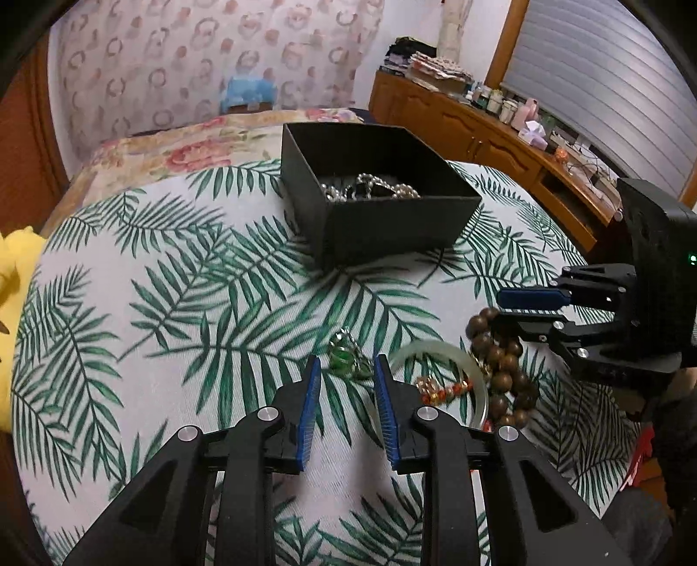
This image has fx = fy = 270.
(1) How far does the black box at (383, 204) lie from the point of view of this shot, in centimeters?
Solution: 14.9 centimeters.
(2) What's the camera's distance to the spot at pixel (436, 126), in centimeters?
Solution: 132.8 centimeters.
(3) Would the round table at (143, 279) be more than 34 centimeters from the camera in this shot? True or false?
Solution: False.
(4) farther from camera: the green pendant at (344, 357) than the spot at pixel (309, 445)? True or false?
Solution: True.
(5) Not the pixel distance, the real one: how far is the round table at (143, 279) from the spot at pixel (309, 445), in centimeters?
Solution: 16.0 centimeters.
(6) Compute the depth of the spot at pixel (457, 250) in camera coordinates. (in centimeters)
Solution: 22.3 centimeters.
